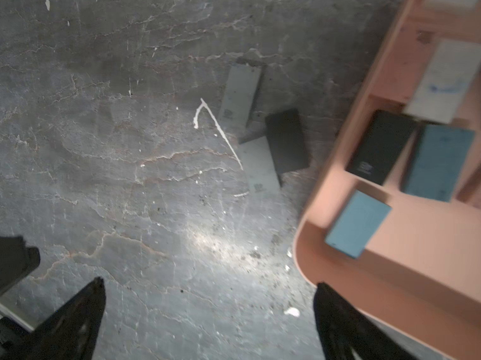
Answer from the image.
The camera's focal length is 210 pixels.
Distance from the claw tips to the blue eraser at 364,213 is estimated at 131 mm.
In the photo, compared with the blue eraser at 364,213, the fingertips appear lower.
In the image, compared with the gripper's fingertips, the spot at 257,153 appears higher.
